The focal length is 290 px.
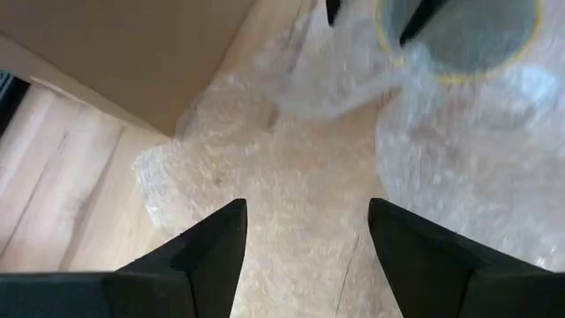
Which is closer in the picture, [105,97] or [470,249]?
[470,249]

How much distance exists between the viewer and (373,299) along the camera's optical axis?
21.6 cm

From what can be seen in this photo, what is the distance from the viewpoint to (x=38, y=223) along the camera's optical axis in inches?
11.52

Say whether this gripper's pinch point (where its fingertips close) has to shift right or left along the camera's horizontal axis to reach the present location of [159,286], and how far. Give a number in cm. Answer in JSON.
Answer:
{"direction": "left", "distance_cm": 3.0}

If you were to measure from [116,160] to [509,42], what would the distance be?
388 mm

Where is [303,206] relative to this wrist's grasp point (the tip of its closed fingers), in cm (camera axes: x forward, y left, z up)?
(13.6, -0.6, -1.8)

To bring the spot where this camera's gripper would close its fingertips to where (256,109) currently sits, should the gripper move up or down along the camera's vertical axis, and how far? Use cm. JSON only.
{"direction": "up", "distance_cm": 7.2}

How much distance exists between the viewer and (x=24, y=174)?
1.027ft

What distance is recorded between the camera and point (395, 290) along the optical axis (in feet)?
0.276

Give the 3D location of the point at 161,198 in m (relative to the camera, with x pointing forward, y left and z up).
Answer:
(0.274, 0.118, -0.034)

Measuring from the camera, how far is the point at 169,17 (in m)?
0.239

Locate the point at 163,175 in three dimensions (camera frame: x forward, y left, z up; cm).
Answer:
(28.0, 11.9, -1.2)

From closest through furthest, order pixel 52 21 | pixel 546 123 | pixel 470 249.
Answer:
pixel 470 249 → pixel 52 21 → pixel 546 123

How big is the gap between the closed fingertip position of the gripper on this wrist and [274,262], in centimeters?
14.4

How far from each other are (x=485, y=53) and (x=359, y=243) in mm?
198

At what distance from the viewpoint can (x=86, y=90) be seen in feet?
0.701

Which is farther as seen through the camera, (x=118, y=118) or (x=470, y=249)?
(x=118, y=118)

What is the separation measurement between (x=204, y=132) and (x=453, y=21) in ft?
0.835

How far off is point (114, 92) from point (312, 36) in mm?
188

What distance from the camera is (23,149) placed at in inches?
12.73

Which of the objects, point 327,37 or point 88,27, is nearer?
point 88,27

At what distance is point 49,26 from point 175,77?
108 mm

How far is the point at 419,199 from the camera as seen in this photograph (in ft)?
0.750

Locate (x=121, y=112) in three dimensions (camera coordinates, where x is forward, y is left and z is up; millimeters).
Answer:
(253, 145, 45)

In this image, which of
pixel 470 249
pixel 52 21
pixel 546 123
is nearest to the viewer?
pixel 470 249

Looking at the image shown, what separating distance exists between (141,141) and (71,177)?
0.087 m

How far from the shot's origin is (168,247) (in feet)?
0.218
